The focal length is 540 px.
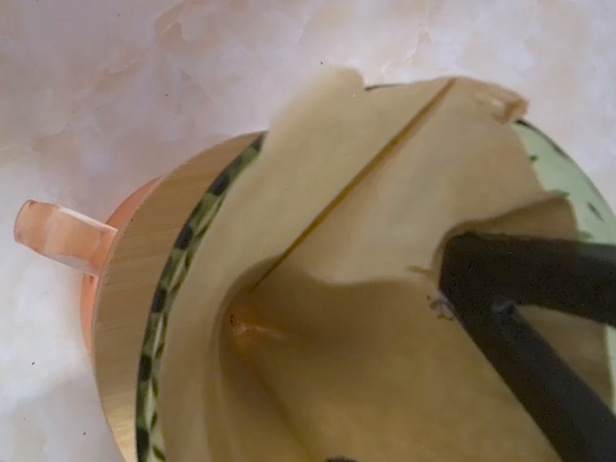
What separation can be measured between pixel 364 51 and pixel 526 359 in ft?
0.623

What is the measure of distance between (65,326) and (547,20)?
0.292 metres

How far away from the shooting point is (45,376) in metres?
0.203

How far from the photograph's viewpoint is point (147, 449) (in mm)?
77

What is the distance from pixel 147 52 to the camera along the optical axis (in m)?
0.226

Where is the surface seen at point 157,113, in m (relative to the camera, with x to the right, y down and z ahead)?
(-0.066, -0.049, 0.227)

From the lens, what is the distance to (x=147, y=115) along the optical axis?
22.5 cm

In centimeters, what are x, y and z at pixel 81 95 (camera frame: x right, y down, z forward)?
(-9.6, -5.4, 21.2)

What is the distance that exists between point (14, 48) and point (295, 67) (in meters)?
0.129

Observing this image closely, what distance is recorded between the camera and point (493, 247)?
119 mm

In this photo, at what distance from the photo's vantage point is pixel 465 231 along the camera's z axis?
0.414 ft

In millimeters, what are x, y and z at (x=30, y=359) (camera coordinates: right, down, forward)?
(-111, 49, 200)

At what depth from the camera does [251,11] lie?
0.820ft

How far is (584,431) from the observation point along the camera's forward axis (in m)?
0.111

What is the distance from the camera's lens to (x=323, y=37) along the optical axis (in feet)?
0.876
